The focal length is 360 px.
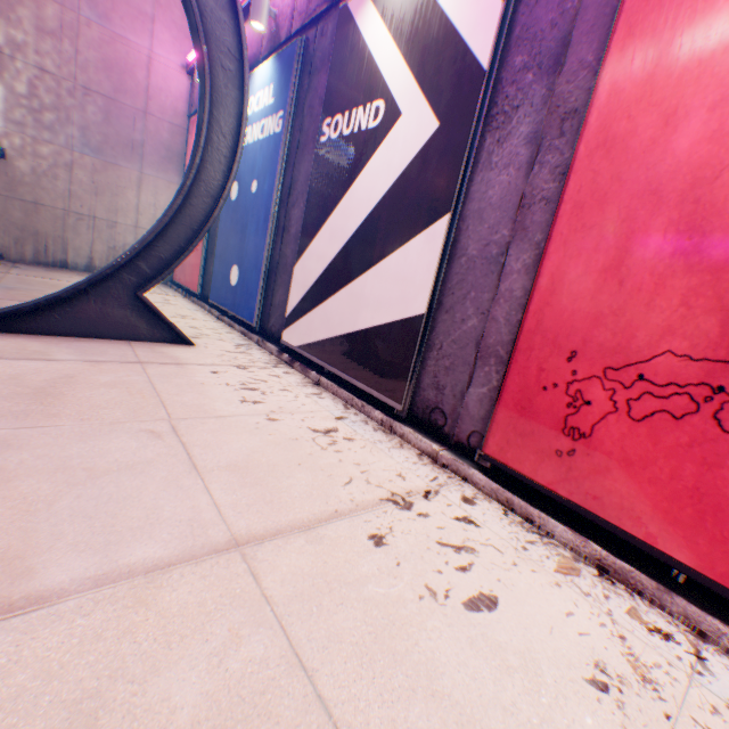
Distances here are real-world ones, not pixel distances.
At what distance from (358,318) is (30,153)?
1042cm

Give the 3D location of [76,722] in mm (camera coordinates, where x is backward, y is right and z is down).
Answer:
(-1017, -802, 999)

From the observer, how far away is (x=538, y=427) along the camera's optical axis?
2516mm

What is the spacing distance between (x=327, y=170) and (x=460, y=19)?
2.05 m

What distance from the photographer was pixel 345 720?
1162mm

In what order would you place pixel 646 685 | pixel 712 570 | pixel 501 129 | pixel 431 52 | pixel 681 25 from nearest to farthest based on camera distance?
1. pixel 646 685
2. pixel 712 570
3. pixel 681 25
4. pixel 501 129
5. pixel 431 52

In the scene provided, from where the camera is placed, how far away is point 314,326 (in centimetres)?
475

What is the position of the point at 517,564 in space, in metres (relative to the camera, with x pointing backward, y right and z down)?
(-2.09, 0.88, 1.15)

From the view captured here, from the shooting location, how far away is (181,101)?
10.3 m

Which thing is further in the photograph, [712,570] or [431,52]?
[431,52]

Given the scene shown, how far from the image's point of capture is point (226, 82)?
4.50 meters

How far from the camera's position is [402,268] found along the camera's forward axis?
356 centimetres

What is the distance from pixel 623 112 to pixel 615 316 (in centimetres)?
123

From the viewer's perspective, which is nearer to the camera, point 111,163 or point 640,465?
point 640,465

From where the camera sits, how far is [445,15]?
10.7 ft

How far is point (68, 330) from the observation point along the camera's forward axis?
428 centimetres

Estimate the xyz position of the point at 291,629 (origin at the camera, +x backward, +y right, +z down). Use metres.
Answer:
(-1.42, -0.29, 1.03)

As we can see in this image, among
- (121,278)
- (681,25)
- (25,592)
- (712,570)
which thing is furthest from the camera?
(121,278)

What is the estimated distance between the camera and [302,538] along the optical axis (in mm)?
1913

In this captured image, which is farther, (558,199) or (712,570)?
(558,199)

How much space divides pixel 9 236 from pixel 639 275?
12.8 metres

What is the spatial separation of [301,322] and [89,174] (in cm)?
900

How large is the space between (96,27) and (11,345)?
10.0m
